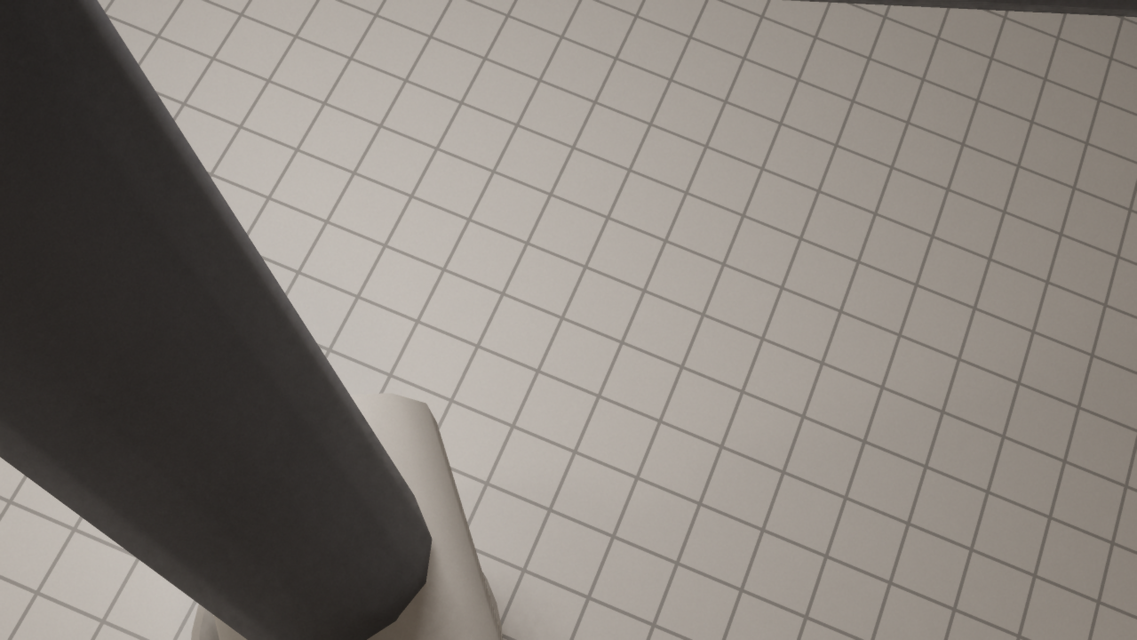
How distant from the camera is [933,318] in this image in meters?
0.866

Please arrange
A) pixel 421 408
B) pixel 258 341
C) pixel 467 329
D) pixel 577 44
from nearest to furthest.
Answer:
pixel 258 341, pixel 421 408, pixel 467 329, pixel 577 44

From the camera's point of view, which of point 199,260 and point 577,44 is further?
point 577,44

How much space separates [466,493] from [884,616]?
21.5cm

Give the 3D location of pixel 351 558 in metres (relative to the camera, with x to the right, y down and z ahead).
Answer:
(-0.069, 0.076, 0.507)

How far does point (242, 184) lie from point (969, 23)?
44.5cm

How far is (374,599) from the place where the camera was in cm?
54.7

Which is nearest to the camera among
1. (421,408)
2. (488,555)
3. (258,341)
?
(258,341)

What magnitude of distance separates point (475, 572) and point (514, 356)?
8.69 inches

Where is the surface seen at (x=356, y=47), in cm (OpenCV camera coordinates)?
(-12.0, -15.5, 90.3)

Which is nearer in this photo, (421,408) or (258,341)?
(258,341)

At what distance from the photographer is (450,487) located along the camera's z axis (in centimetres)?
63.5

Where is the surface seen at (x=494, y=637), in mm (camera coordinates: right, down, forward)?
(-28, 121, 608)

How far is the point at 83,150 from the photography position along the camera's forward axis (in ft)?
0.942

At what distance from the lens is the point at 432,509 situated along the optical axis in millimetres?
614

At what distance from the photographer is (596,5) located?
936mm

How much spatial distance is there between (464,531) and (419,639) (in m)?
0.060

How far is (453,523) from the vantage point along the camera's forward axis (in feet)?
2.044

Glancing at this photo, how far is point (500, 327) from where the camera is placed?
83.2 cm

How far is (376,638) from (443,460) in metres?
0.089

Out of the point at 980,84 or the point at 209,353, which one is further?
the point at 980,84

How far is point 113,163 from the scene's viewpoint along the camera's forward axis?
0.975 ft

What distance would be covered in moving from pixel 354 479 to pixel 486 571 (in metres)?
0.298
